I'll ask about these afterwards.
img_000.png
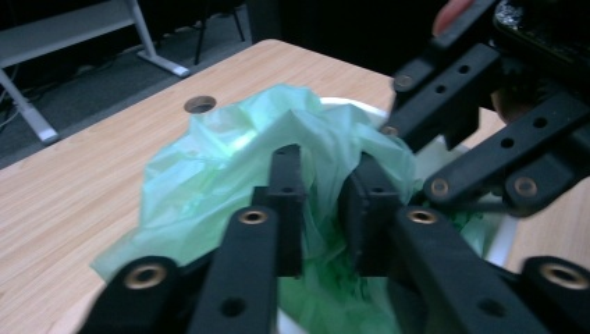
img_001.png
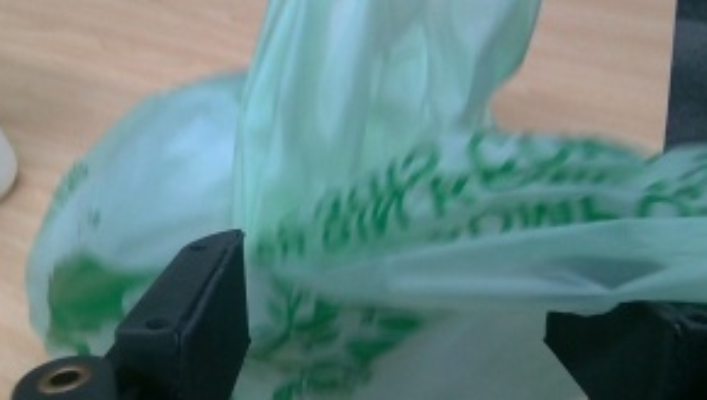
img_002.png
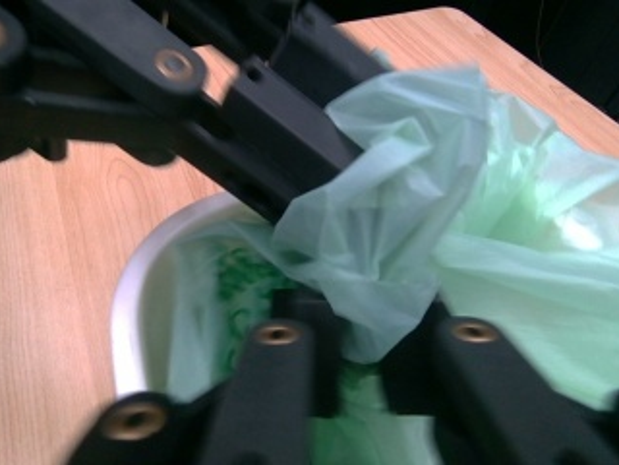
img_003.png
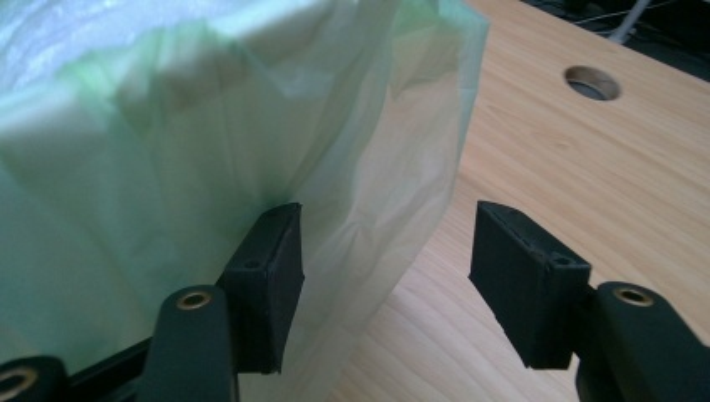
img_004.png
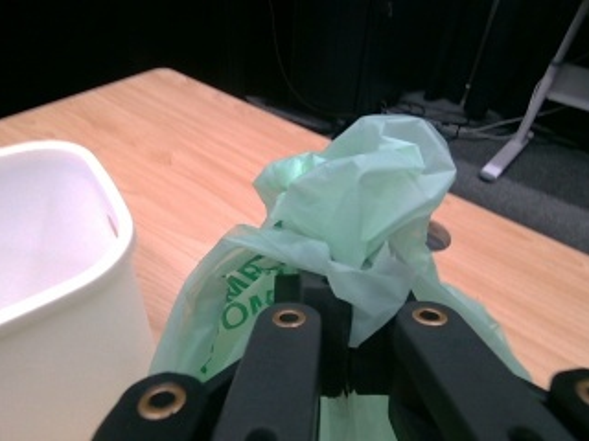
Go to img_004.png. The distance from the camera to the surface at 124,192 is 45 cm.
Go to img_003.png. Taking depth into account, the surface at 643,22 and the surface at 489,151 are 202 cm apart.
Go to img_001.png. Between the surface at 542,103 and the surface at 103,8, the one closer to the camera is the surface at 542,103.
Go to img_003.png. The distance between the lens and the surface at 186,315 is 6 cm.
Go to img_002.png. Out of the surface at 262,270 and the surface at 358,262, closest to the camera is the surface at 358,262.
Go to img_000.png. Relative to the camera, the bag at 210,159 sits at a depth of 15 cm.
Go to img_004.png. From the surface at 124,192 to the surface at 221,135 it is 16 cm.
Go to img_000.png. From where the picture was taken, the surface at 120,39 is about 202 cm away.
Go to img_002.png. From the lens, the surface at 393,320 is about 8 cm away.
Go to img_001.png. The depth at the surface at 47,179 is 29 cm.
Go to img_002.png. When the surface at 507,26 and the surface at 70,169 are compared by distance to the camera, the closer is the surface at 70,169.
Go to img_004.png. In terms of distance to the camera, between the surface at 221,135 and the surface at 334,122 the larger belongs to the surface at 334,122.
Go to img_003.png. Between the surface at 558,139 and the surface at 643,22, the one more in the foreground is the surface at 558,139.
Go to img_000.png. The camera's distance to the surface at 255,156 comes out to 12 cm.
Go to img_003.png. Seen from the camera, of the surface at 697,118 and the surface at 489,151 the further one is the surface at 697,118.
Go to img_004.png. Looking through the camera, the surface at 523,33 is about 173 cm away.
